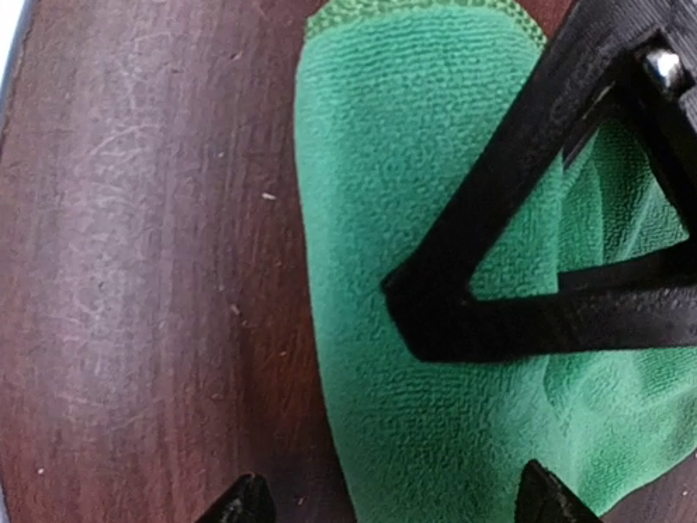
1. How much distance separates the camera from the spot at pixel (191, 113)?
10.8 centimeters.
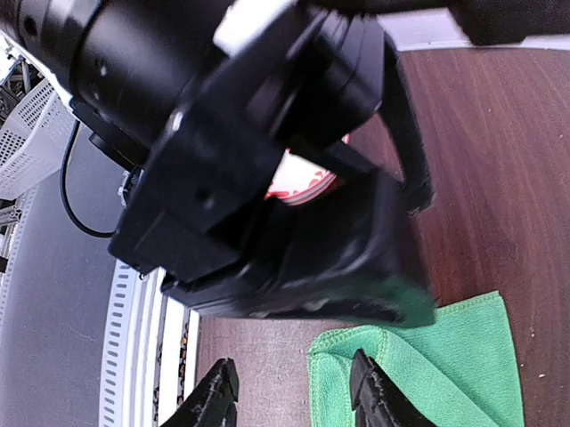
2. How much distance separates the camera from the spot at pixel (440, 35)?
31.9 centimeters.
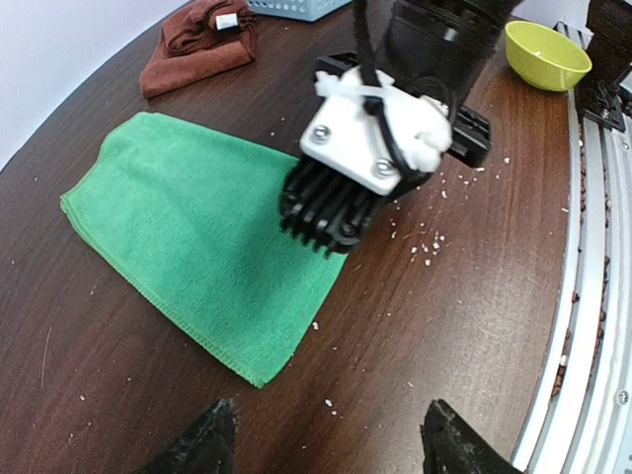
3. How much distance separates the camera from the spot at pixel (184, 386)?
19.7 centimeters.
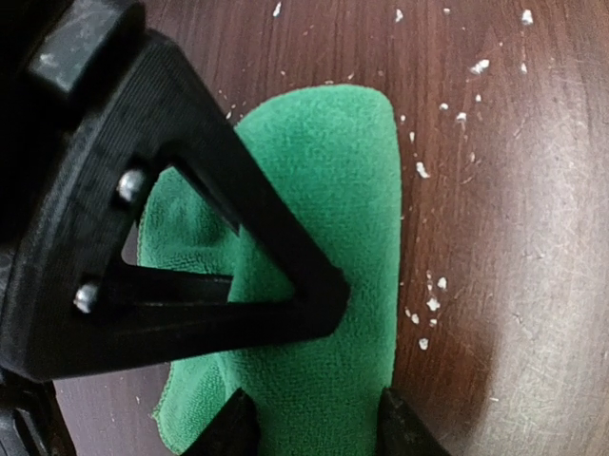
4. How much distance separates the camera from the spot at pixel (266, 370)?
8.5 centimeters.
